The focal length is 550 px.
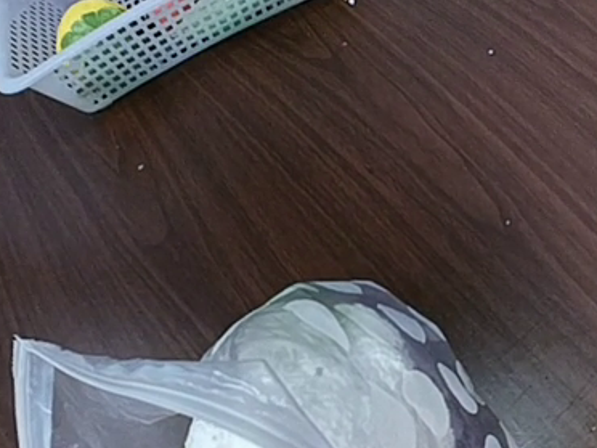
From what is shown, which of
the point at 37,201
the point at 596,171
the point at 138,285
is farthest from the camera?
the point at 37,201

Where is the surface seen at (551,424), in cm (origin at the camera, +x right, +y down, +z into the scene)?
(15.3, 12.2, 29.1)

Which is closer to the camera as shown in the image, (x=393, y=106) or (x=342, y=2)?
(x=393, y=106)

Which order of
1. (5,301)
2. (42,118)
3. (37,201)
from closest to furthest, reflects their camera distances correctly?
1. (5,301)
2. (37,201)
3. (42,118)

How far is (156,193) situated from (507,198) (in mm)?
270

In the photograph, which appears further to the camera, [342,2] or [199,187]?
[342,2]

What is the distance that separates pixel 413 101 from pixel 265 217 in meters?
0.144

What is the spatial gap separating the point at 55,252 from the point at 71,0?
11.90 inches

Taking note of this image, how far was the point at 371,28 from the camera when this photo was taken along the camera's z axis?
1.479 feet

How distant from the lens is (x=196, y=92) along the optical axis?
1.535 ft

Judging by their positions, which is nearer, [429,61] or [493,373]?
[493,373]

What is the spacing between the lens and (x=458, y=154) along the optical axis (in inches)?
14.98

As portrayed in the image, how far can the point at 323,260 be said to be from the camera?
0.372m

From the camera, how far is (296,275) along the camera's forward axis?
37.3 centimetres

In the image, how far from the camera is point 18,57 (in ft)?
1.335

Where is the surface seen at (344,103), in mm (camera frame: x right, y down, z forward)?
(35, -95, 423)

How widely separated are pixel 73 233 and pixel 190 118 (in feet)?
0.457

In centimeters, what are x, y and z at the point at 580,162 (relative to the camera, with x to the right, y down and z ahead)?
(20.1, -4.8, 35.5)

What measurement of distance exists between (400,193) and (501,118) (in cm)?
9.9

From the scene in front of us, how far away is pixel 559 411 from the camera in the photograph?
293mm

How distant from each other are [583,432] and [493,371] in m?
0.070

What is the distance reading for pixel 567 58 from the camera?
0.394m

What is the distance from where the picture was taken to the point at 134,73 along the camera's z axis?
454mm
